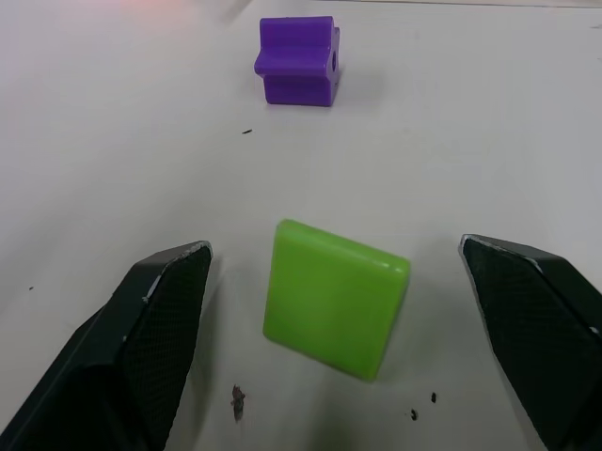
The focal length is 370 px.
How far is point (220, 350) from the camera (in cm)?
9.2
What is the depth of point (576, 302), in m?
0.062
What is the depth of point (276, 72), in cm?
14.0
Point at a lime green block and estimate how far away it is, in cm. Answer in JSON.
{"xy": [337, 288], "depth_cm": 7.9}
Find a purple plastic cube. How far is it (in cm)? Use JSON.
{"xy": [297, 60], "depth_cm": 13.9}
